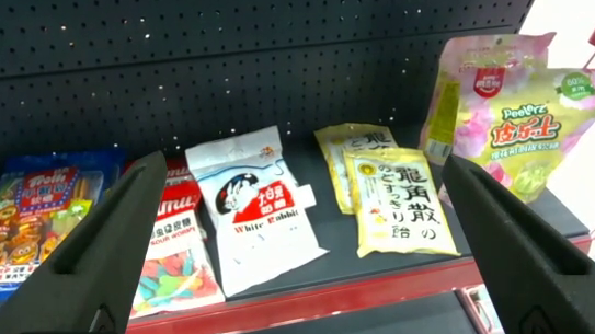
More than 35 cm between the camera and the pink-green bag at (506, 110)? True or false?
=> True.
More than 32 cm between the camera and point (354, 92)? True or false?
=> True.
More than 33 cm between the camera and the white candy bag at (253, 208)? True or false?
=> True.
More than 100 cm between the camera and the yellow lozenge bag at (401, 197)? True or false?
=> False.
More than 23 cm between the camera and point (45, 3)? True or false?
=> True.
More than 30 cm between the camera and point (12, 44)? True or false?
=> True.
